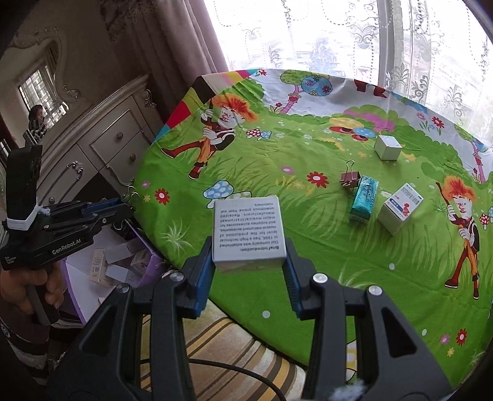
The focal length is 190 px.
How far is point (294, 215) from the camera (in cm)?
27.4
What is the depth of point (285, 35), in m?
0.48
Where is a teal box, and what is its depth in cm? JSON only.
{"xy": [364, 197], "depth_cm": 23.5}
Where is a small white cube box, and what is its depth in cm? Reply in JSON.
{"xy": [387, 147], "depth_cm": 28.2}
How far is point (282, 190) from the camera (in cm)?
30.8
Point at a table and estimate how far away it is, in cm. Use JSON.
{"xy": [287, 180], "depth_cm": 32.1}
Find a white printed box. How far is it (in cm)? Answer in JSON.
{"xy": [248, 230], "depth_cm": 10.3}
